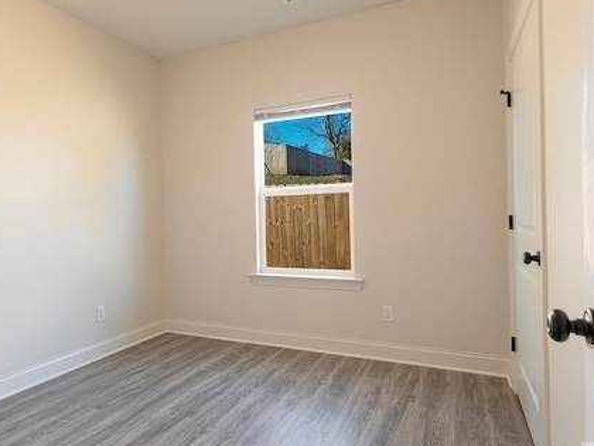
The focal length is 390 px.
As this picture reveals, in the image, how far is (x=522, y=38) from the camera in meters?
2.03

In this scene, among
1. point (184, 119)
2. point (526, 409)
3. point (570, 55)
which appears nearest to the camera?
point (570, 55)

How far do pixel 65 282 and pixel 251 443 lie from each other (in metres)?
1.95

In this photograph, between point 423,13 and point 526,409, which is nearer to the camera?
point 526,409

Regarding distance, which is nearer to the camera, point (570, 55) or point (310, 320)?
point (570, 55)

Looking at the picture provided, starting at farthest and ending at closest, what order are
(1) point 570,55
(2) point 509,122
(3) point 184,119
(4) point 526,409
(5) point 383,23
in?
(3) point 184,119
(5) point 383,23
(2) point 509,122
(4) point 526,409
(1) point 570,55

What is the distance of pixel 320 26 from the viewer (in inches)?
128

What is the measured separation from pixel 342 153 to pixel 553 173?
1964mm

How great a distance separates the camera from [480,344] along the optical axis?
284 cm

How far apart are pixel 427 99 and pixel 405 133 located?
0.29m

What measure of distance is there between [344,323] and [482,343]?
1.01 m

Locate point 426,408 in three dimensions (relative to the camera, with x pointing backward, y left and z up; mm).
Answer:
(-2325, -754, -1092)

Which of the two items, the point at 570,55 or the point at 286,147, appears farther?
the point at 286,147

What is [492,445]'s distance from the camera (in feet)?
6.43

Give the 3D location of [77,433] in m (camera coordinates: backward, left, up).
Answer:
(-2.03, 1.20, -1.15)

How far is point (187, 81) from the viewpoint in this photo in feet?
12.4

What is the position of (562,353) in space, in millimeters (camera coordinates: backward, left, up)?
(-1411, -922, -455)

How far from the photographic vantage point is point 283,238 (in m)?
3.59

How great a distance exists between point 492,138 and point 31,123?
10.8 feet

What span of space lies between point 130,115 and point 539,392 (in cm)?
364

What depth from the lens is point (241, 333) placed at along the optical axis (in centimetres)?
360

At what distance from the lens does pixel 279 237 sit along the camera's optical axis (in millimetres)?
3601

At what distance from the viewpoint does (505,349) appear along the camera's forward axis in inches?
109
